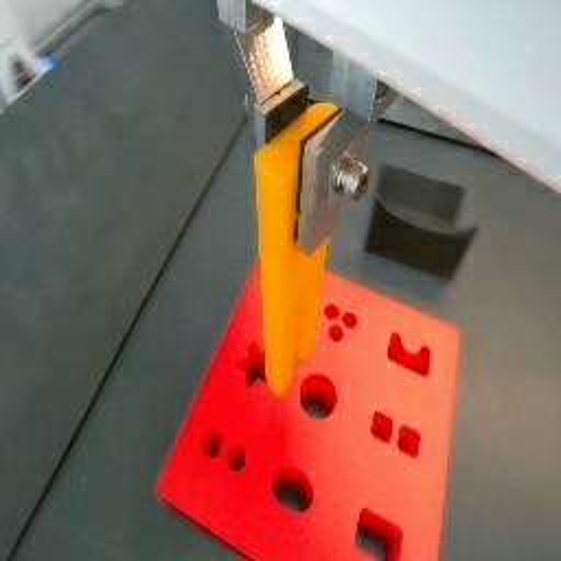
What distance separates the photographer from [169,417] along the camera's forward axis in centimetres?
37.5

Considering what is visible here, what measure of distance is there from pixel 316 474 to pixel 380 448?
2.41 inches

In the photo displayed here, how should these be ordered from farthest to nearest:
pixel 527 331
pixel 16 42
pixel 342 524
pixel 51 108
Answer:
1. pixel 16 42
2. pixel 527 331
3. pixel 51 108
4. pixel 342 524

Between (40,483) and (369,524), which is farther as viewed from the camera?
(40,483)

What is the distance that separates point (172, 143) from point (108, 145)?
9.2 centimetres

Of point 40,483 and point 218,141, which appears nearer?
point 40,483

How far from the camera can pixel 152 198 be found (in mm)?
457

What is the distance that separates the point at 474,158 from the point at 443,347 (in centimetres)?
33.5

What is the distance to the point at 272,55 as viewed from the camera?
0.123 meters

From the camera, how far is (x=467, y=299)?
1.447 ft

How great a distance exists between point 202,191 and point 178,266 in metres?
0.109

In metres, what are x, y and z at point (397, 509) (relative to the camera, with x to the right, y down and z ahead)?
(0.104, 0.143, 0.287)

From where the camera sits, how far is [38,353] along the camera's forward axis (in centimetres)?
34.6

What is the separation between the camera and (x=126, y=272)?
422mm

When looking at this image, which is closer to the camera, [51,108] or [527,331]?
[51,108]

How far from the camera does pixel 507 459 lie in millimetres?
351

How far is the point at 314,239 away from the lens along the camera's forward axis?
5.31 inches

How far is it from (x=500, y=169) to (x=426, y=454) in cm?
42.4

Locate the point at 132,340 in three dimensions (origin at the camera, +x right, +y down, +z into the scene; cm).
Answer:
(-17.3, 5.3, 41.8)

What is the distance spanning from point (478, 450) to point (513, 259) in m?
0.226

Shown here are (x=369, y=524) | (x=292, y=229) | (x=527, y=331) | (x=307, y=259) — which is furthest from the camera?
(x=527, y=331)

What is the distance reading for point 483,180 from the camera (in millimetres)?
542

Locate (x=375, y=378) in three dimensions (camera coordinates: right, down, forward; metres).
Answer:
(0.101, 0.071, 0.340)
